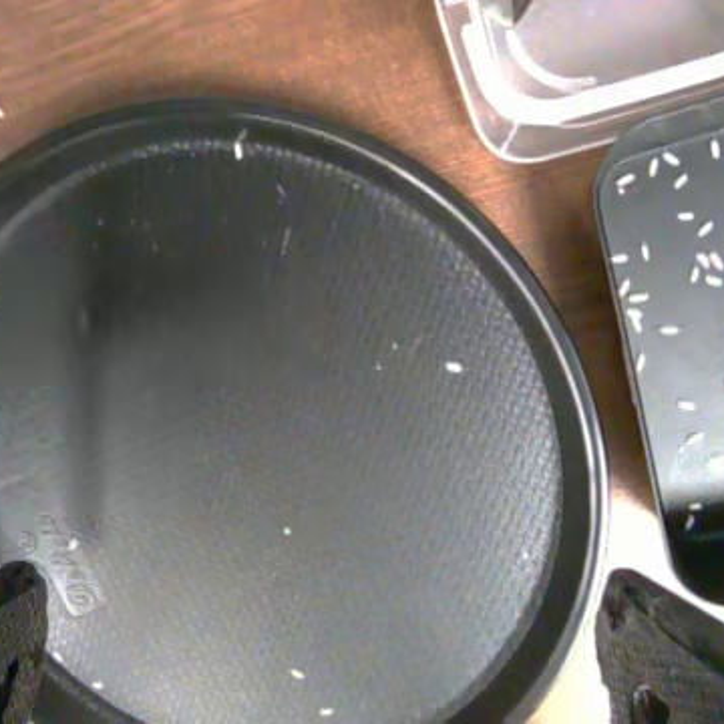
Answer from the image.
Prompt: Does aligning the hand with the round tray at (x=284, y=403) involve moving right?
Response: no

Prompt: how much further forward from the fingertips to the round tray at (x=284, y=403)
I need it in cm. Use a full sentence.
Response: Looking down the gripper's axis, the fingertips are behind the round tray at (x=284, y=403) by 20.2 centimetres.

